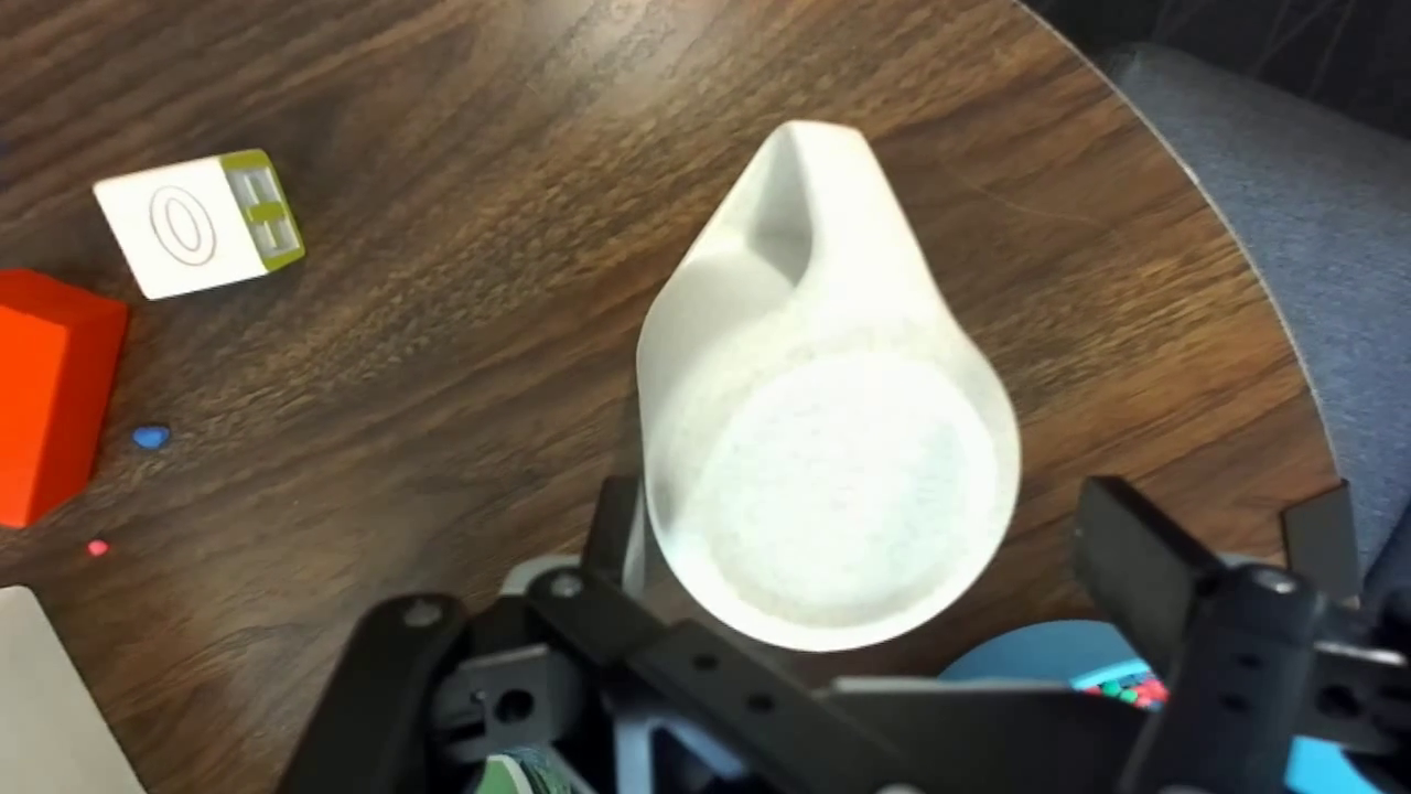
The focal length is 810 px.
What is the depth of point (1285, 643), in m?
0.096
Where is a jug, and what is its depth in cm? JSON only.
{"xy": [835, 354], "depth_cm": 13.9}
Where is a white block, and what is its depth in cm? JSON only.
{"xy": [198, 213], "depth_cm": 20.3}
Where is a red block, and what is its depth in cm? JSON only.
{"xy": [61, 323], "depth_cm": 21.1}
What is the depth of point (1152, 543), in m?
0.132
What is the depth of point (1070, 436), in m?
0.286
